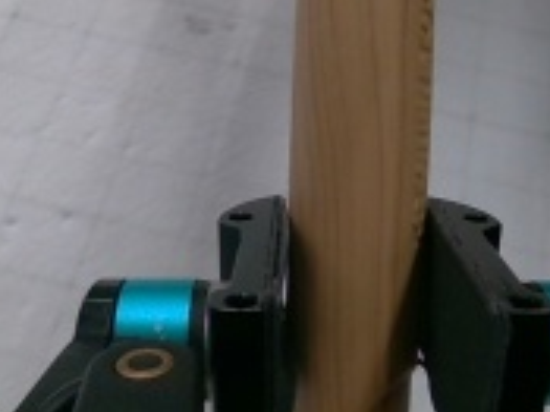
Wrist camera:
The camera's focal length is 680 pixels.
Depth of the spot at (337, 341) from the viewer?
Approx. 8.6 cm
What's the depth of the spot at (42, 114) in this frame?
Approx. 19.7 cm
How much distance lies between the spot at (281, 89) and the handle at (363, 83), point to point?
Approx. 12.0 cm
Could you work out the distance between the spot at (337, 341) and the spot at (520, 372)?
Approx. 2.4 cm
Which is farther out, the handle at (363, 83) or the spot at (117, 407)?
The handle at (363, 83)
